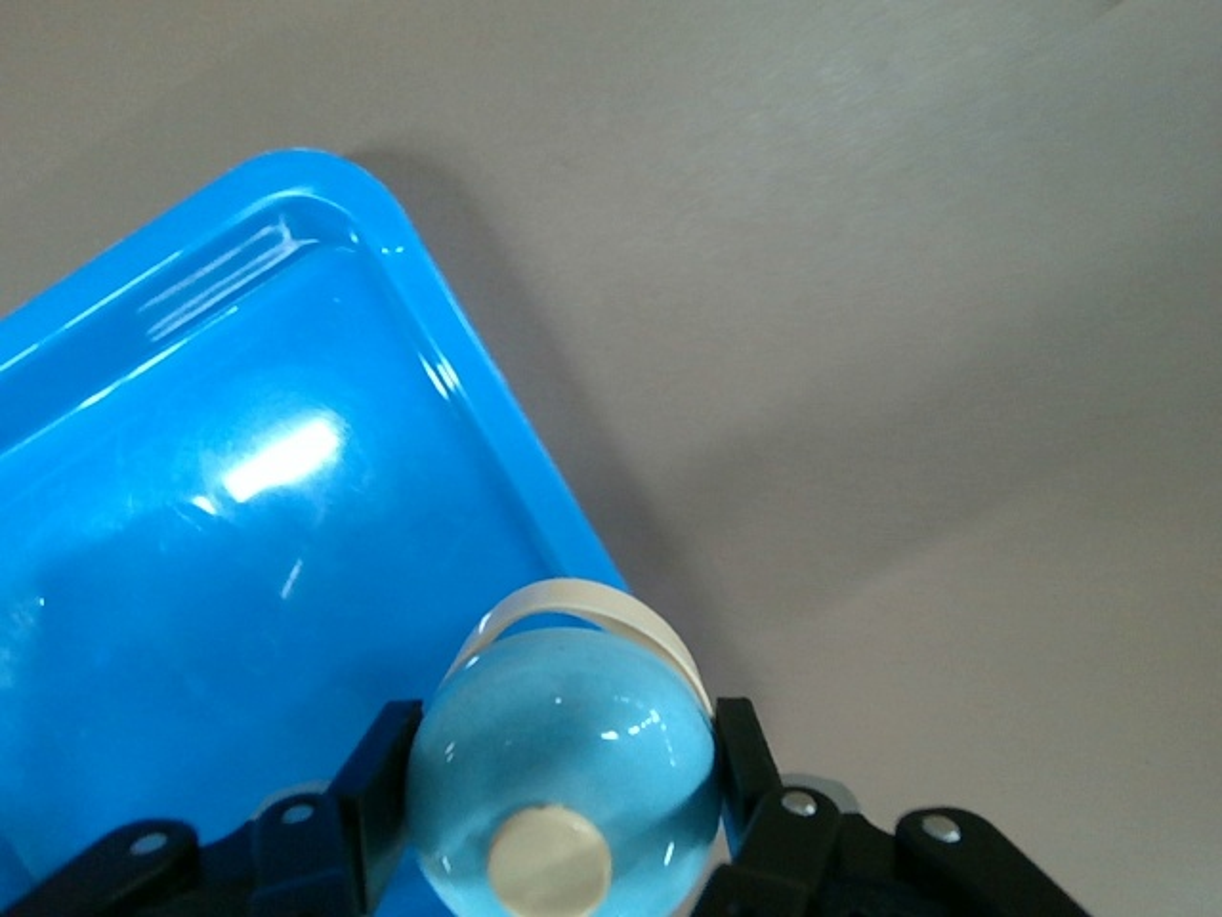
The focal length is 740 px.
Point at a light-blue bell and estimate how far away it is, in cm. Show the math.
Pixel: (571, 755)
Opposite edges: (413, 747), (715, 747)
Size in pixels = 715 − 413 = 302 px
True size ≈ 5.2 cm
Depth = focal length × true size ÷ size in pixels = 740 × 5.2 ÷ 302 = 12.7 cm
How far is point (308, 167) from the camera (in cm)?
21.3
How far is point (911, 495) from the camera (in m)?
0.26
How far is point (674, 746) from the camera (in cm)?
12.2
